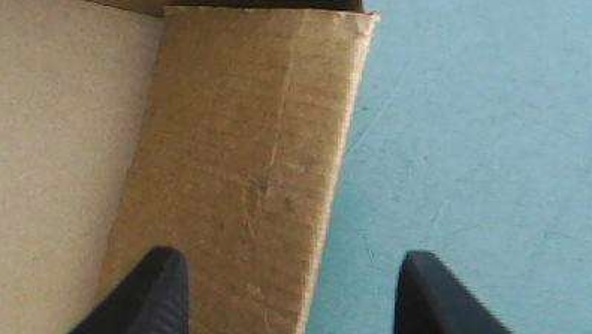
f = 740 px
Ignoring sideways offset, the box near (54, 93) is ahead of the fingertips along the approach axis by 16 cm.
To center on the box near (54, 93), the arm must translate left.
